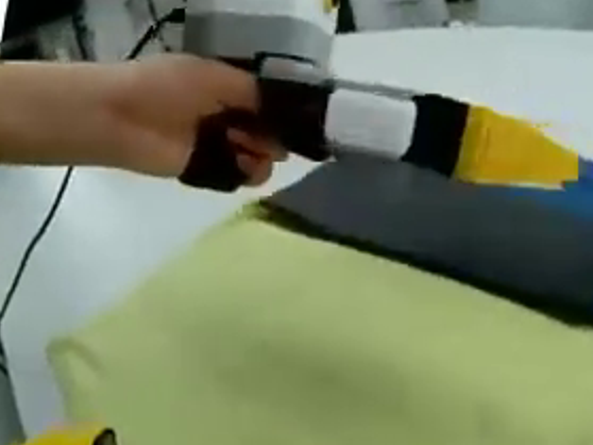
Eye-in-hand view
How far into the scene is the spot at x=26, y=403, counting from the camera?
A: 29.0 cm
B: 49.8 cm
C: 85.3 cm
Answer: A
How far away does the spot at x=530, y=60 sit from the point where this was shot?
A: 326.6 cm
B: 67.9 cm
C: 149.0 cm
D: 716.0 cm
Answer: B
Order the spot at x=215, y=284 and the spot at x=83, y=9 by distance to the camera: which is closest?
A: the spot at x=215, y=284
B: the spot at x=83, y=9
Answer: A
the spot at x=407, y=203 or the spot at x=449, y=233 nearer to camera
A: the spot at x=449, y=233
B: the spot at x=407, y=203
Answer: A
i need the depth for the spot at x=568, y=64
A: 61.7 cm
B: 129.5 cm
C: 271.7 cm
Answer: A
